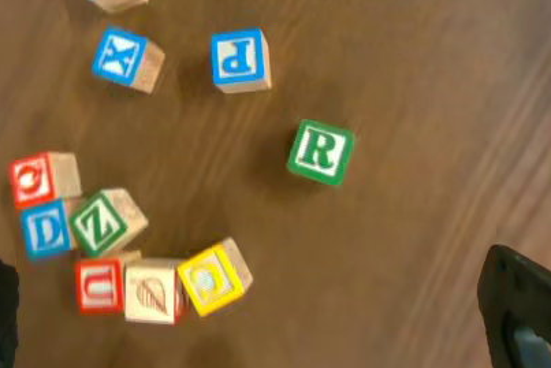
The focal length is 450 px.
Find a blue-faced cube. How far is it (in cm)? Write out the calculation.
Pixel: (241, 56)
Endpoints: (237, 31), (243, 90)
Span in pixels = √((243 − 237)² + (90 − 31)²) = 59 px
True span ≈ 3.4 cm
Depth = focal length × true span ÷ span in pixels = 450 × 3.4 ÷ 59 = 25.9 cm
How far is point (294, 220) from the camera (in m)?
0.272
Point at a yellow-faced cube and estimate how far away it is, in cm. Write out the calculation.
Pixel: (213, 274)
Endpoints: (187, 291), (245, 262)
Span in pixels = √((245 − 187)² + (291 − 262)²) = 65 px
True span ≈ 3.8 cm
Depth = focal length × true span ÷ span in pixels = 450 × 3.8 ÷ 65 = 26.3 cm
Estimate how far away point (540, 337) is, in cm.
7.5
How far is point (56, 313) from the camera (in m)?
0.300
